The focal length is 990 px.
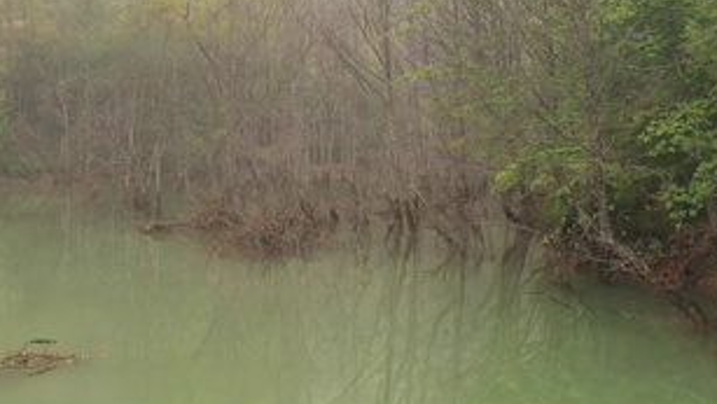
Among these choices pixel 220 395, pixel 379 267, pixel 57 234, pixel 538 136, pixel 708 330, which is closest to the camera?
pixel 220 395

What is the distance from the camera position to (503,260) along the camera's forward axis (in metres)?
22.0

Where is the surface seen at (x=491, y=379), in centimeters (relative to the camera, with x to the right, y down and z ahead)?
(169, 227, 1306)

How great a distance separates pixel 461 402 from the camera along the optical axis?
476 inches

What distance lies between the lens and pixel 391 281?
65.9 feet

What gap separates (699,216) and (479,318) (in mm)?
4049

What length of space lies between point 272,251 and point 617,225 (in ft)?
25.6

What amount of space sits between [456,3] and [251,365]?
10.5m

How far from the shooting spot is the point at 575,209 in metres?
18.0

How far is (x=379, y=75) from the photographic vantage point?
24212 millimetres

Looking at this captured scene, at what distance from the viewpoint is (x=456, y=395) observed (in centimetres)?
1239

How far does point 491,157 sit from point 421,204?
13.2ft

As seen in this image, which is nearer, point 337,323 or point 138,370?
point 138,370

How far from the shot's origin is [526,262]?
22034 mm

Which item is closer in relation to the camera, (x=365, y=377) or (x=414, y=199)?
(x=365, y=377)

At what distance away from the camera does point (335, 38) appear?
25.1 metres

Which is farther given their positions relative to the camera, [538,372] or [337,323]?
[337,323]

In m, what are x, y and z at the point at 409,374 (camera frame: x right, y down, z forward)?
(0.67, 2.29, 13.44)

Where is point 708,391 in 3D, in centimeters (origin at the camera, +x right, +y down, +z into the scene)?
(398, 214, 1180)

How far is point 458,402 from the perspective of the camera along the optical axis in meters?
12.1

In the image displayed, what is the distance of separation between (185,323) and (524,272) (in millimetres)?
8006

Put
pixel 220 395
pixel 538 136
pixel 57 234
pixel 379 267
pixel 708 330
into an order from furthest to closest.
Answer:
pixel 57 234 > pixel 379 267 > pixel 538 136 > pixel 708 330 > pixel 220 395

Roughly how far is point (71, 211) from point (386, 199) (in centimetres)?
1471
